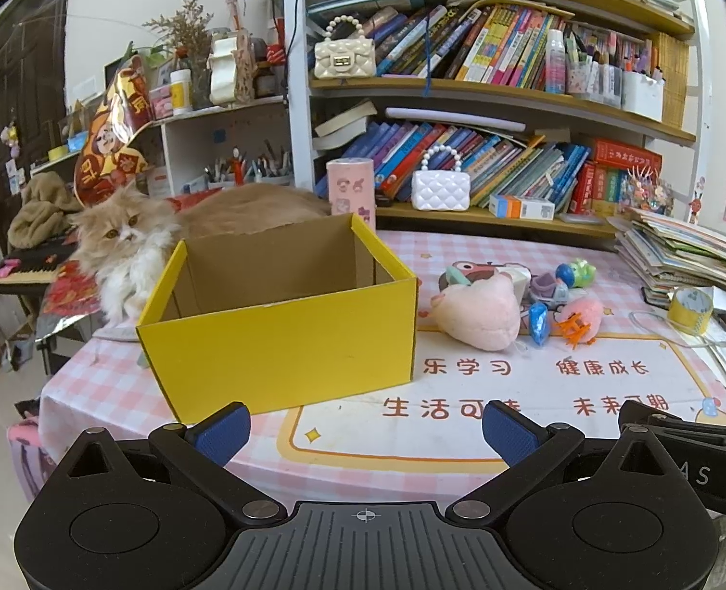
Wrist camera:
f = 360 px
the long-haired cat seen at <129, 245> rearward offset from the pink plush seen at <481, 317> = 98 mm.
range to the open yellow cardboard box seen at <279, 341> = 284 mm.
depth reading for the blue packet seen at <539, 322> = 393 mm.
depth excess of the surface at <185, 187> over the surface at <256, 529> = 826 mm.
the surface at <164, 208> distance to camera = 505 mm.
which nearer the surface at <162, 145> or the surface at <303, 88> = The surface at <303, 88>.
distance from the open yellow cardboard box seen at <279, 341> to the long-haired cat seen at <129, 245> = 357 mm.
